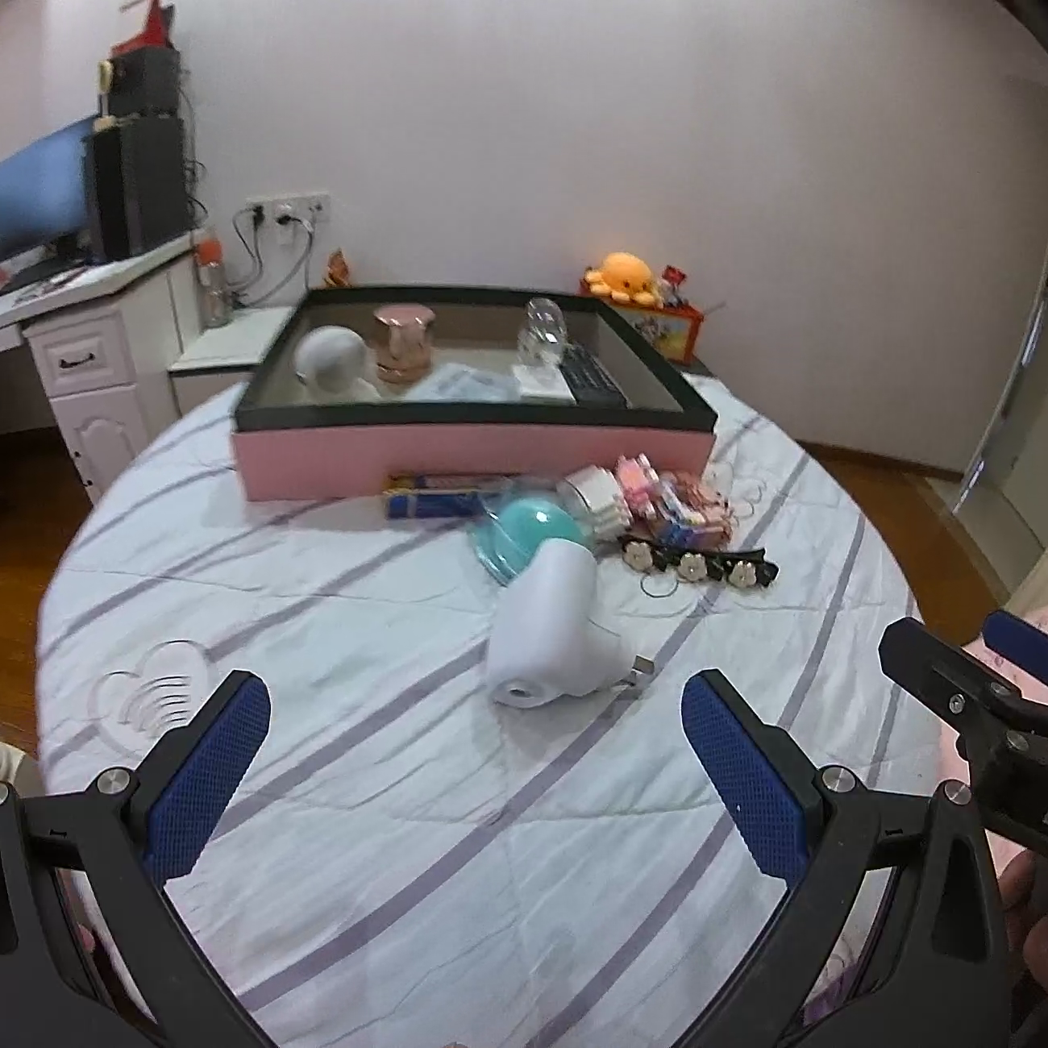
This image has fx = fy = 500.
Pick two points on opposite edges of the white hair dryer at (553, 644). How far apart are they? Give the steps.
True size ~ 5.5 cm
Edge pixels: (531, 558), (567, 696)
Apparent size = sqrt((567 - 531)**2 + (696 - 558)**2) = 143 px
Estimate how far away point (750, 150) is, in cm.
100.2
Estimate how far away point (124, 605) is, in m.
0.203
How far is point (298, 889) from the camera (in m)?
0.126
